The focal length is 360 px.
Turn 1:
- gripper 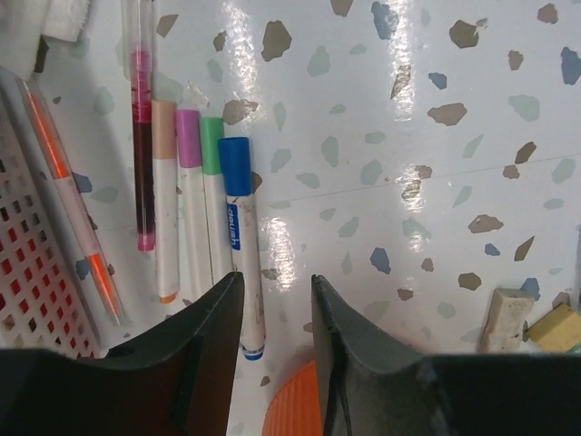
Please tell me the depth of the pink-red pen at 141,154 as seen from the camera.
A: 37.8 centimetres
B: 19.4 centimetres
B

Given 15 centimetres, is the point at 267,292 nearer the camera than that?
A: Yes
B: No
B

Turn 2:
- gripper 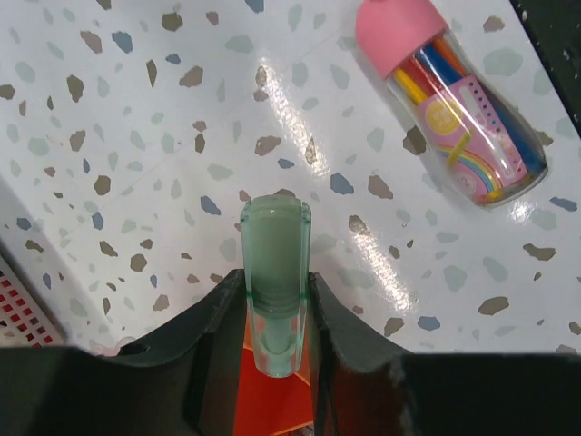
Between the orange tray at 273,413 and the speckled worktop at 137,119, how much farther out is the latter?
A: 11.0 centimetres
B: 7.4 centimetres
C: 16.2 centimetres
B

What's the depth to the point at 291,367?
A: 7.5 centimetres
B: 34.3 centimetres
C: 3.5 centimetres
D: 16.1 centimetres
D

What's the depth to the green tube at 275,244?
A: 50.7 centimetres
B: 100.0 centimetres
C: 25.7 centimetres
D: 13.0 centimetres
D

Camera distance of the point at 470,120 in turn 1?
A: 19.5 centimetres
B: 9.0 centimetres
A

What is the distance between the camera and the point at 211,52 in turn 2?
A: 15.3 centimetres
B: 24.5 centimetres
B

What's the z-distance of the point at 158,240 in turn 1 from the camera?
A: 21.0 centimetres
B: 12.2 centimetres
A

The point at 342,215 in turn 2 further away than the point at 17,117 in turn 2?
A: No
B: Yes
A

